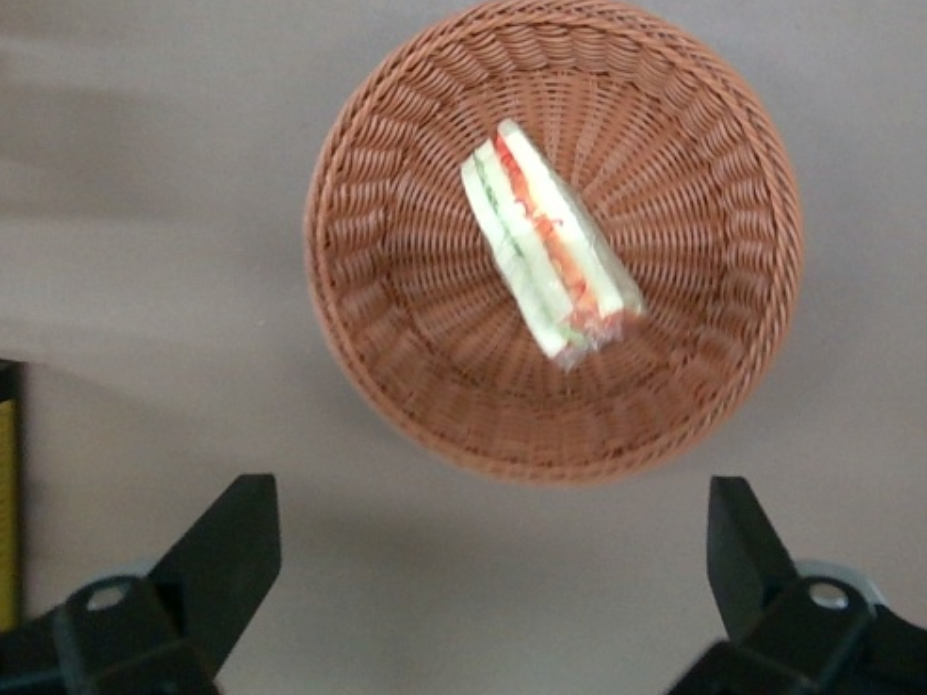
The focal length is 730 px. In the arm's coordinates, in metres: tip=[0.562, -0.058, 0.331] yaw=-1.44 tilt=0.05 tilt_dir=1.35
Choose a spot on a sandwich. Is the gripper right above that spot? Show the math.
Sandwich: pixel (549, 245)
Going straight down, the gripper lands at: (548, 295)
Gap right in the image ≈ 0.000 m
Gap up in the image ≈ 0.023 m
Image right, in the arm's axes = (cos(yaw), sin(yaw)) = (cos(-1.44), sin(-1.44)) = (0.130, -0.991)
Image up, in the arm's axes = (-sin(yaw), cos(yaw)) = (0.991, 0.130)
Move = gap right × image right + gap up × image up = 0.000 × (0.130, -0.991) + 0.023 × (0.991, 0.130) = (0.023, 0.003) m
Goal = tip + move = (0.562, -0.058) + (0.023, 0.003) = (0.585, -0.055) m
Length of the move = √(0.023² + 0.003²) = 0.023 m
Lined up (within 0.02 m)? 0.023 ≥ 0.02, so no
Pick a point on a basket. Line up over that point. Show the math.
Basket: pixel (370, 302)
Going straight down, the gripper lands at: (548, 295)
Gap right in the image ≈ -0.119 m
Gap up in the image ≈ -0.025 m
Image right, in the arm's axes = (cos(yaw), sin(yaw)) = (cos(-1.44), sin(-1.44)) = (0.130, -0.991)
Image up, in the arm's axes = (-sin(yaw), cos(yaw)) = (0.991, 0.130)
Move = gap right × image right + gap up × image up = -0.119 × (0.130, -0.991) + (-0.025) × (0.991, 0.130) = (-0.040, 0.115) m
Goal = tip + move = (0.562, -0.058) + (-0.040, 0.115) = (0.522, 0.057) m
Length of the move = √((-0.040)² + 0.115²) = 0.122 m
Already lined up (within 0.02 m)? 0.122 ≥ 0.02, so no
